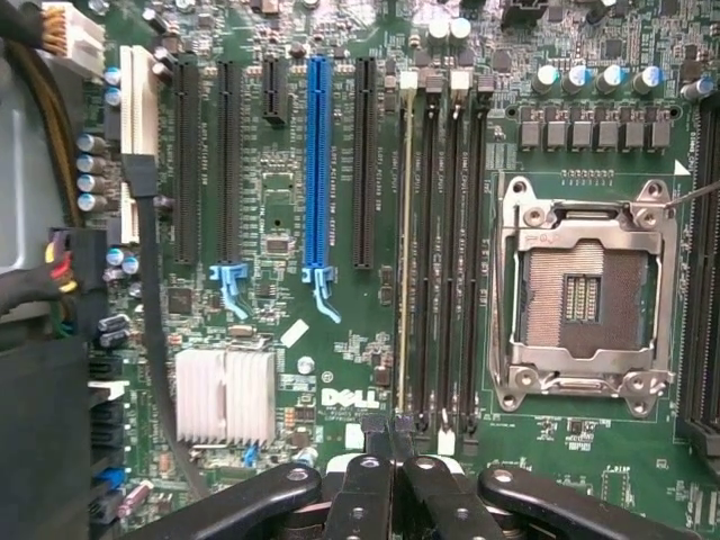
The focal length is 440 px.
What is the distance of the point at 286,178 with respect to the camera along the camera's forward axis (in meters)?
0.202

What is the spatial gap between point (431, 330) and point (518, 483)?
0.102 m

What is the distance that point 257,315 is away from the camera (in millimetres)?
207

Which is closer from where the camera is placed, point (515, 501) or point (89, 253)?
point (515, 501)

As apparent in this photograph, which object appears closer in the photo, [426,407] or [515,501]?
[515,501]

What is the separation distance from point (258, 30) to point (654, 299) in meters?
0.211

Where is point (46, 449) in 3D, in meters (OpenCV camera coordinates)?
(-0.121, 0.068, 0.170)

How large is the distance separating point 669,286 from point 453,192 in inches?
3.95

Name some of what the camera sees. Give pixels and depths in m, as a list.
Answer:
- ram (404, 248): 0.195 m
- empty processor socket (585, 294): 0.191 m
- motherboard (291, 169): 0.201 m

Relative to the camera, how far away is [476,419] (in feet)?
0.646

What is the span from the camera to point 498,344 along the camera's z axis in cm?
19.5

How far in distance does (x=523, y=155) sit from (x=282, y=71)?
0.366 feet

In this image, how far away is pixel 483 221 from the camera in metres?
0.194

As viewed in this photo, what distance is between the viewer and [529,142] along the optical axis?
0.603ft

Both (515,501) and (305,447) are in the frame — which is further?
(305,447)

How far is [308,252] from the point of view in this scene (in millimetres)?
195

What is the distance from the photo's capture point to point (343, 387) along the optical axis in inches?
8.09

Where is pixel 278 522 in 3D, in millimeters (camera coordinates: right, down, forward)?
(-17, 52, 92)
